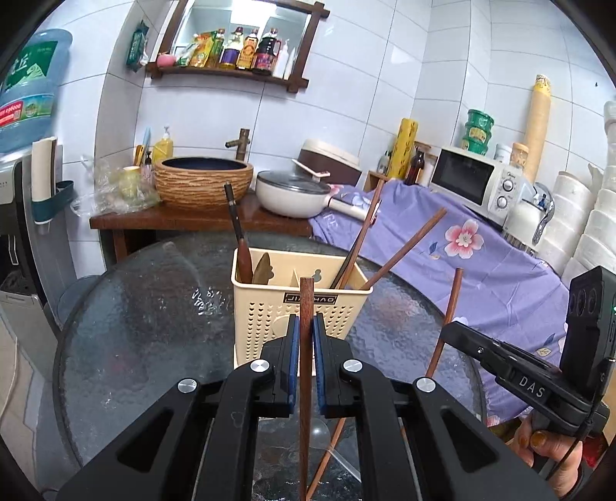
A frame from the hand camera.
1. From this vantage point, how far off is the purple flowered cloth at (x=481, y=270)? Answer in a sentence.
It's roughly 0.633 meters from the lens.
2. Could you estimate how far the brown chopstick at (x=306, y=347) is from the camera? Answer in a sentence.
I'd estimate 0.118 meters.
3. State how much farther from the camera the microwave at (x=474, y=181) is than the woven basin at (x=204, y=181). Tell me briefly.
Around 0.125 meters deeper.
4. The wooden side table at (x=193, y=220) is how far from the camera? Tell me briefly.
Looks like 0.653 meters.
5. Estimate the true distance between the woven basin at (x=204, y=181) and the white pan at (x=293, y=193). Tell me briefly.
Looks like 0.285 meters.
6. What's the camera depth reading for the spot at pixel (x=155, y=269)? Answer in a sentence.
It's roughly 0.415 meters from the lens.
7. Depth estimate for the beige perforated utensil holder at (x=260, y=316), please. Answer in a sentence.
The camera is 0.223 meters from the beige perforated utensil holder at (x=260, y=316).
